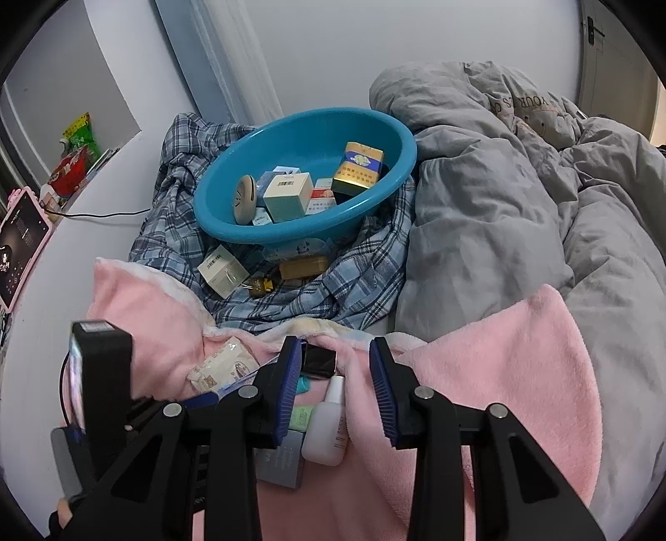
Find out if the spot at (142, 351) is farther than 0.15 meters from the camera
yep
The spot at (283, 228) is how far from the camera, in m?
It's 0.254 meters away.
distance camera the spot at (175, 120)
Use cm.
Its depth is about 48.1 centimeters.
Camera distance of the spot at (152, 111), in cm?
The depth is 53.9 centimeters.
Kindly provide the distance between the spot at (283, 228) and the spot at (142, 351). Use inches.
They're about 7.8 inches apart.
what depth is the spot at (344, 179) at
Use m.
0.286 meters, roughly.
